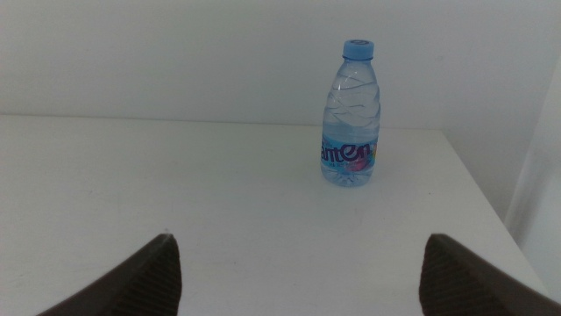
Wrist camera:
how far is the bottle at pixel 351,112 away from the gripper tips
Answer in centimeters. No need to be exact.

My estimate: 33 centimeters.

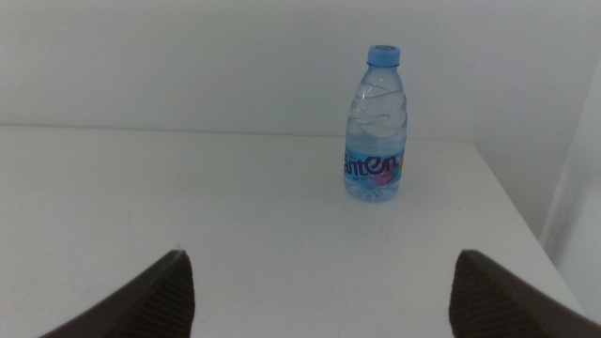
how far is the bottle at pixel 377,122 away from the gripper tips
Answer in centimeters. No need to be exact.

My estimate: 33 centimeters.

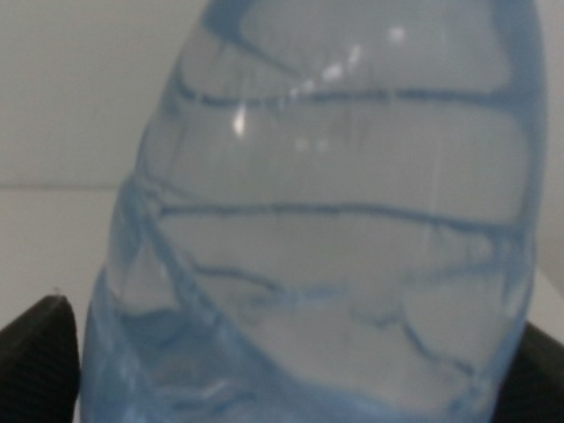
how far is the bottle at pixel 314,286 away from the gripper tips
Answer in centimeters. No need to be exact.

My estimate: 12 centimeters.

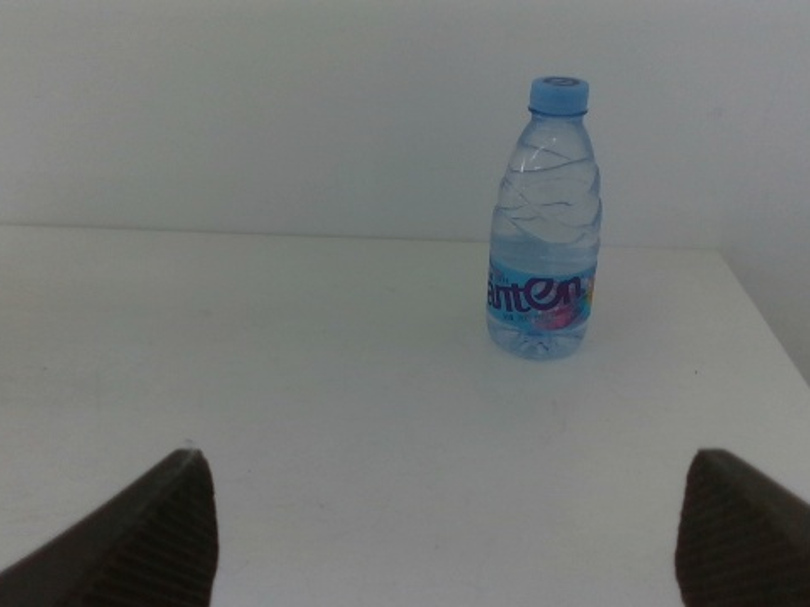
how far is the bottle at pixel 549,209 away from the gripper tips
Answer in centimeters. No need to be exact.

My estimate: 33 centimeters.

